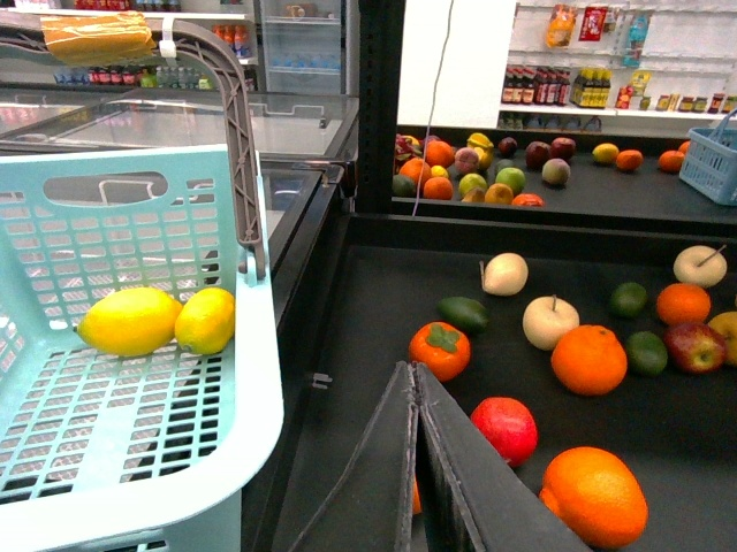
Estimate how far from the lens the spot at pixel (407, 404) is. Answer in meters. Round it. 0.08 m
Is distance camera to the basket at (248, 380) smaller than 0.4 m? yes
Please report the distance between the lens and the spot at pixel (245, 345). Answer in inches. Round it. 8 in
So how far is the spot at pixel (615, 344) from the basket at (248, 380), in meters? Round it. 0.59 m
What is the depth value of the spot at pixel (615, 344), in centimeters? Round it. 63 cm
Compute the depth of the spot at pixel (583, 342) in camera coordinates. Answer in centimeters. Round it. 63 cm
